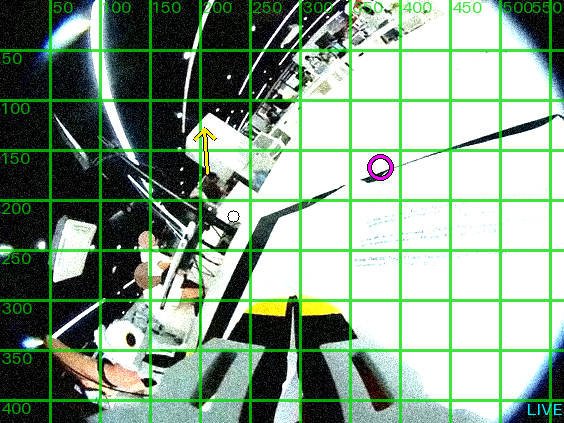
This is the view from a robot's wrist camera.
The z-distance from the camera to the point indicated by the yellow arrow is 157.4 in.
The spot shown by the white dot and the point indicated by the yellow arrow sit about 135.0 in from each other.
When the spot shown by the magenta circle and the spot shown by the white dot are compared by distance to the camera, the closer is the spot shown by the magenta circle.
